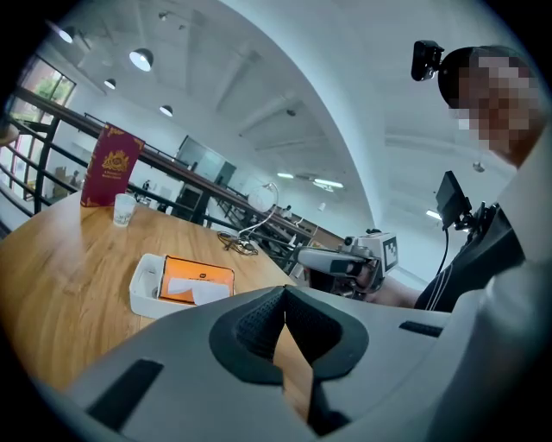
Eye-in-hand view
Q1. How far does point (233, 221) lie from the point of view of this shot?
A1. 3.73 m

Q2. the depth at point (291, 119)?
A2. 2.99 m

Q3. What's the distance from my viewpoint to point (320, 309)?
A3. 0.07 m

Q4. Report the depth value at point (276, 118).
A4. 3.22 m

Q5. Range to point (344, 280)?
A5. 0.20 m

